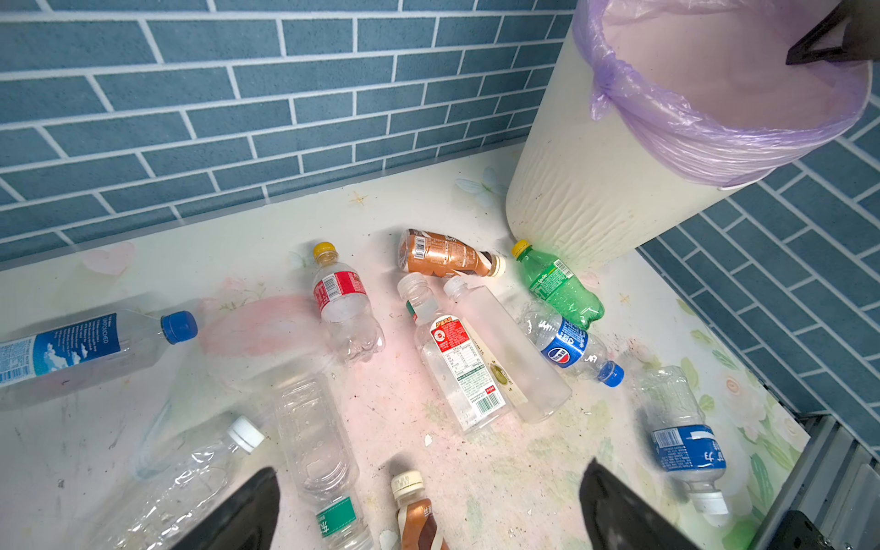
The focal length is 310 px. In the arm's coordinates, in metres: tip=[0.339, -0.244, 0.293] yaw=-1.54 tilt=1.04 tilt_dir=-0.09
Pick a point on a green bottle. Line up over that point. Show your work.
Green bottle: at (551, 281)
Where the gripper would land: (367, 500)
Error right in the picture ≈ 0.238 m
Error up in the picture ≈ 0.255 m
Picture right, in the arm's axes = (cos(yaw), sin(yaw)) = (cos(-1.54), sin(-1.54)) = (0.031, -1.000)
Picture up, in the arm's axes = (-sin(yaw), cos(yaw)) = (1.000, 0.031)
Move = error right * picture right + error up * picture up = 0.238 * (0.031, -1.000) + 0.255 * (1.000, 0.031) = (0.262, -0.230) m
Goal = tip + move = (0.339, -0.244) + (0.262, -0.230) = (0.601, -0.474) m
Distance to move = sqrt(0.262^2 + (-0.230)^2) = 0.349 m
Lined up before the move (within 0.02 m)? 0.349 >= 0.02, so no
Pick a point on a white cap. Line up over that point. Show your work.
White cap: at (243, 430)
Where the gripper would land: (367, 500)
Error right in the picture ≈ -0.129 m
Error up in the picture ≈ 0.055 m
Picture right, in the arm's axes = (cos(yaw), sin(yaw)) = (cos(-1.54), sin(-1.54)) = (0.031, -1.000)
Picture up, in the arm's axes = (-sin(yaw), cos(yaw)) = (1.000, 0.031)
Move = error right * picture right + error up * picture up = -0.129 * (0.031, -1.000) + 0.055 * (1.000, 0.031) = (0.051, 0.131) m
Goal = tip + move = (0.339, -0.244) + (0.051, 0.131) = (0.390, -0.113) m
Distance to move = sqrt(0.051^2 + 0.131^2) = 0.141 m
Lined up before the move (within 0.02 m)? 0.141 >= 0.02, so no
